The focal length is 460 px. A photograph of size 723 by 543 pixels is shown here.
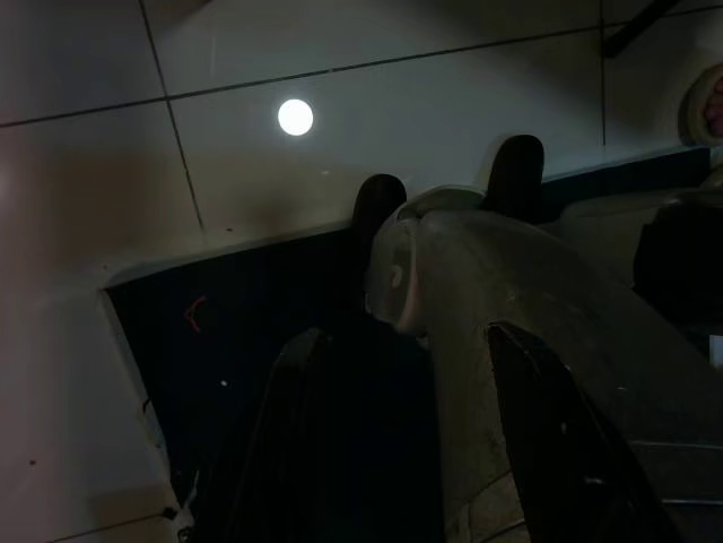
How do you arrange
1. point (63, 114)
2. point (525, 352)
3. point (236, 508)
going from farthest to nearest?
point (63, 114) → point (525, 352) → point (236, 508)

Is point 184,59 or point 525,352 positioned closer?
point 525,352

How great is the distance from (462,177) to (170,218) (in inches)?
15.69

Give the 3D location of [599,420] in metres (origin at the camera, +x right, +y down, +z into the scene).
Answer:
(0.038, 0.024, 0.074)

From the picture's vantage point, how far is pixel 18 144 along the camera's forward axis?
0.56m

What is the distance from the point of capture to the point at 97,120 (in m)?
0.57

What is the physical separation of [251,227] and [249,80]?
0.612ft

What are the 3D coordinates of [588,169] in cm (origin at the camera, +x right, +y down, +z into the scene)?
(32.7, -15.0, 67.5)

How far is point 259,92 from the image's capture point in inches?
23.15

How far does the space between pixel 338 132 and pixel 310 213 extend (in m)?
0.11

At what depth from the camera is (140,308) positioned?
2.020ft

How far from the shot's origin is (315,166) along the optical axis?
61.4 cm

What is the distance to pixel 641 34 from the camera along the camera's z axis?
605 millimetres

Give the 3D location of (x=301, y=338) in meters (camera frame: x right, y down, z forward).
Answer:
(-0.015, 0.015, 0.105)

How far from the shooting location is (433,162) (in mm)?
628

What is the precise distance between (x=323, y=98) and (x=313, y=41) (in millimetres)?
72

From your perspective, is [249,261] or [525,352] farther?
[249,261]

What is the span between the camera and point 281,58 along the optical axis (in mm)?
583

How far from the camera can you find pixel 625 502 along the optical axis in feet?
0.21

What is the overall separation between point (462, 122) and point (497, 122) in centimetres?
5.2

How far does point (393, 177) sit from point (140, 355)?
1.384 ft

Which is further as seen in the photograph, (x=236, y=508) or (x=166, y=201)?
(x=166, y=201)

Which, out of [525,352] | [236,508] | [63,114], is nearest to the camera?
[236,508]
